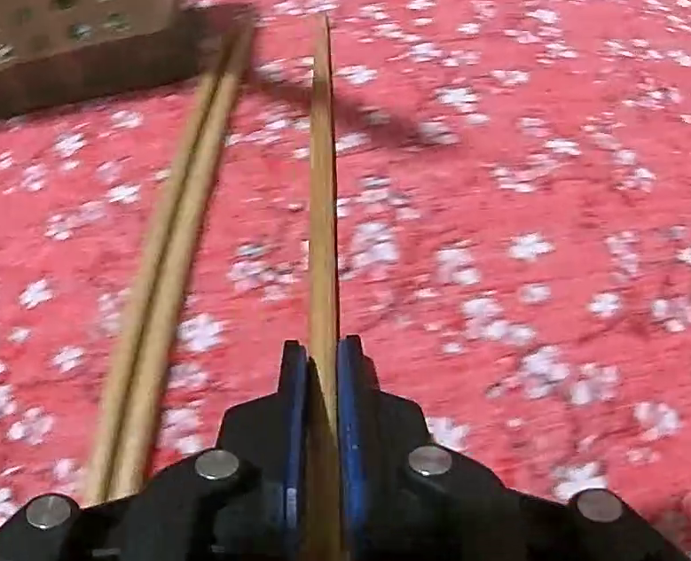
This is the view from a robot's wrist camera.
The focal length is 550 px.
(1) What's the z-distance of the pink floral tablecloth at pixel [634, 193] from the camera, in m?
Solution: 0.15 metres
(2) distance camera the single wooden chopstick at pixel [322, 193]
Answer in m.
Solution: 0.16 metres
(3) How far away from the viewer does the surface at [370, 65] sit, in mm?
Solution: 195 millimetres
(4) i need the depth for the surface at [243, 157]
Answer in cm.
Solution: 17 centimetres
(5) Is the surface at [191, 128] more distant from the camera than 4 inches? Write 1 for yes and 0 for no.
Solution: 1
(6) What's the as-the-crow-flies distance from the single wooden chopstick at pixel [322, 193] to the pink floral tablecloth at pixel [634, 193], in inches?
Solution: 4 inches
